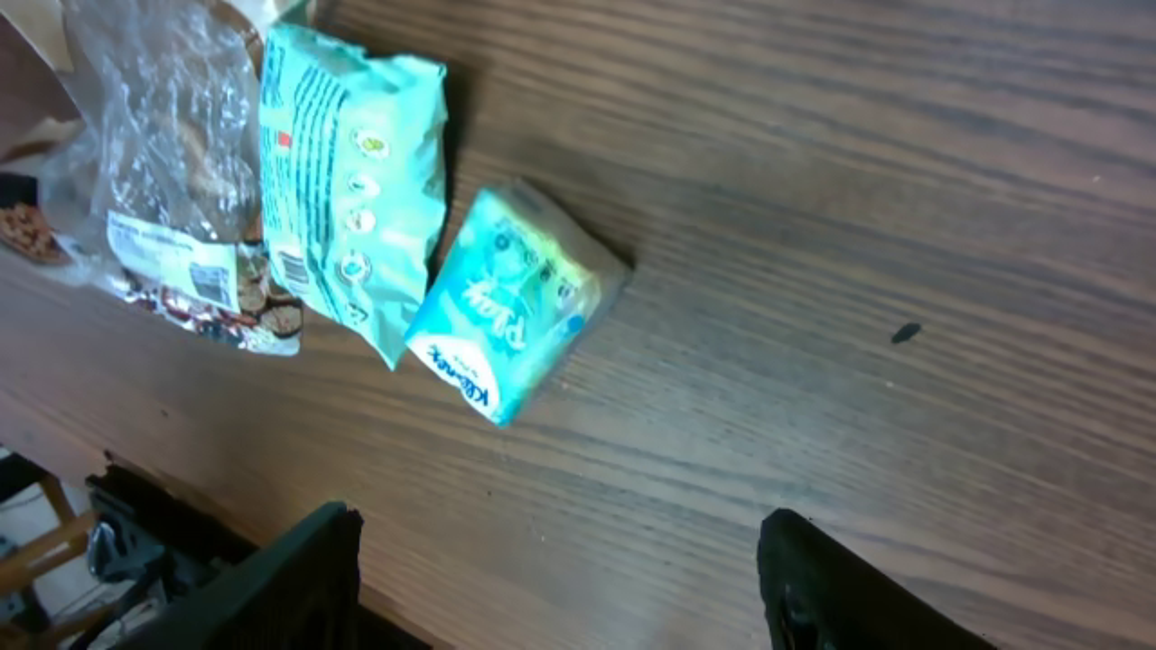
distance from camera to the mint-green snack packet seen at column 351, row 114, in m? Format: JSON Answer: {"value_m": 0.174}
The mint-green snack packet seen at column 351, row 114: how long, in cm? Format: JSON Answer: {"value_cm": 9.8}
